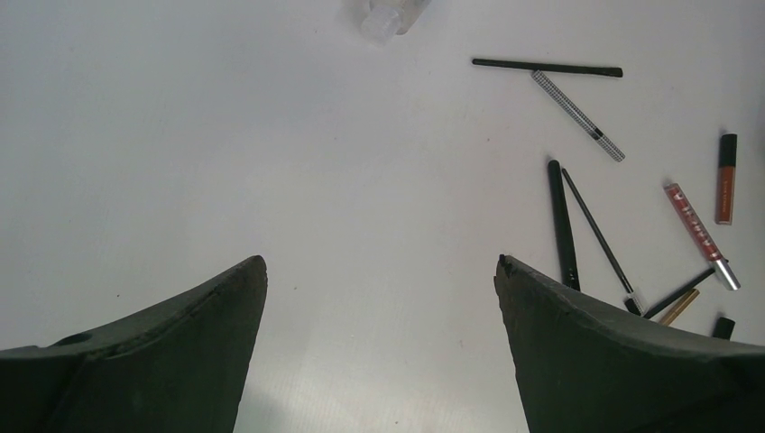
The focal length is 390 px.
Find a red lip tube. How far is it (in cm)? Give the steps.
Location: (707, 247)
Opposite edges: (668, 185), (734, 290)
Span in the image = sqrt((734 - 668)^2 + (290 - 185)^2) = 124 px
Real span: about 13.5 cm
Distance from the camera = focal length * real span / span in the image = 390 * 13.5 / 124 = 42.5 cm
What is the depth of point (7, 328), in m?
0.271
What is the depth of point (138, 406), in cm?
7.2
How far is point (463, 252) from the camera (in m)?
0.359
